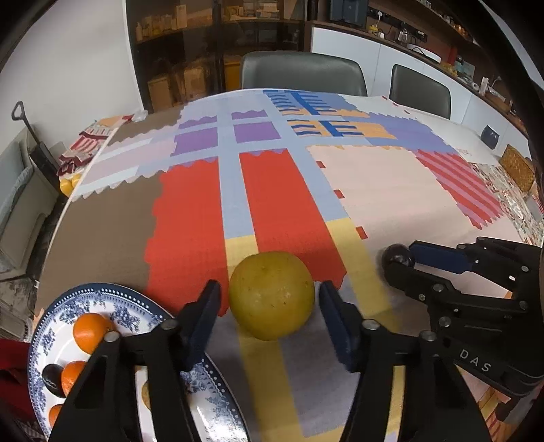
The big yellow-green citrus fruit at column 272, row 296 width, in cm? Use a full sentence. For the big yellow-green citrus fruit at column 272, row 296, the width is 4.4 centimeters.
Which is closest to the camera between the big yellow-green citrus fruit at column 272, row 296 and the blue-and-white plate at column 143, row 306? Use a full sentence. Out of the big yellow-green citrus fruit at column 272, row 296 and the blue-and-white plate at column 143, row 306, closest to the camera is the big yellow-green citrus fruit.
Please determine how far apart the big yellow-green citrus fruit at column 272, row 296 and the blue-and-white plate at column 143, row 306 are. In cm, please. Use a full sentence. The real-world distance between the big yellow-green citrus fruit at column 272, row 296 and the blue-and-white plate at column 143, row 306 is approximately 9.0 centimeters.
